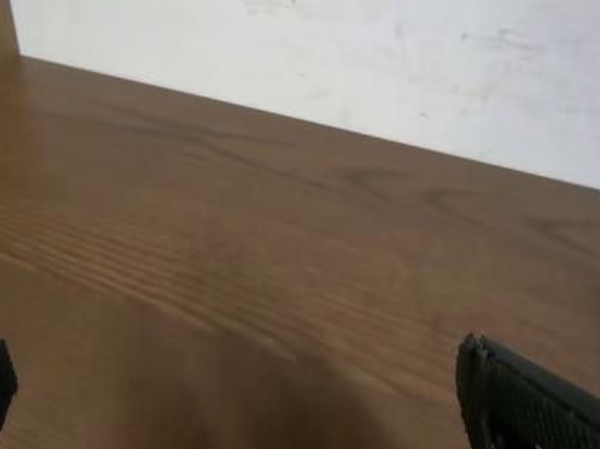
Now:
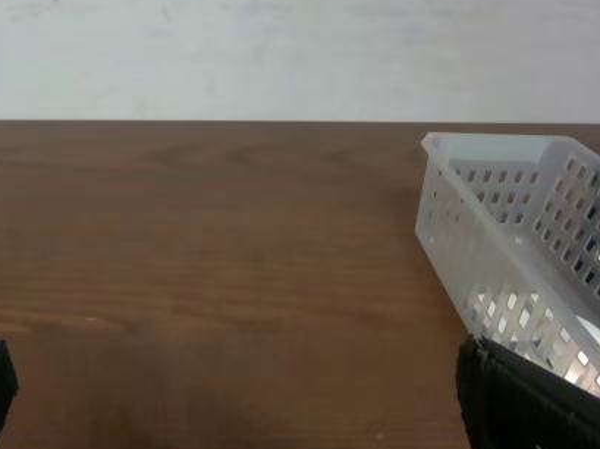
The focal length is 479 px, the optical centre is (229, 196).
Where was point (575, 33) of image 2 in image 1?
out of view
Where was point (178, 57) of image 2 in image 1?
[397, 78]
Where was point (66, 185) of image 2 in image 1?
[263, 187]
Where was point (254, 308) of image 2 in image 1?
[423, 381]
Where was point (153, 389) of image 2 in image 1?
[314, 432]
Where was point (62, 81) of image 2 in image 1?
[276, 77]
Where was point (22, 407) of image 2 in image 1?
[203, 405]
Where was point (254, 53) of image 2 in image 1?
[482, 90]
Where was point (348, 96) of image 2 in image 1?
[579, 156]
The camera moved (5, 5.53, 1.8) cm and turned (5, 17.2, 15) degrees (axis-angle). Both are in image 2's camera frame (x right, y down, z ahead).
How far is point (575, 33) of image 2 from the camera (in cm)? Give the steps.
In image 1: out of view, so can't triangulate
Estimated depth ≈ 58.9 cm
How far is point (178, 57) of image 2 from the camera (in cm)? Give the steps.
In image 1: (397, 78)
Lens distortion: small
Corrected for the turn = (397, 78) rotated by (-5, -17.2, -15) degrees = (219, 107)
Parallax in y = 107 − 57 = 50 px
Pixels from centre = 107 − 196 = -89 px
Depth = (focal length × move down − pixels from centre × move ahead) ÷ parallax = (479 × 5.53 − (-89) × 1.8) ÷ 50 = (2648.87 − (-160.2)) ÷ 50 = 2809.07 ÷ 50 = 56.2 cm
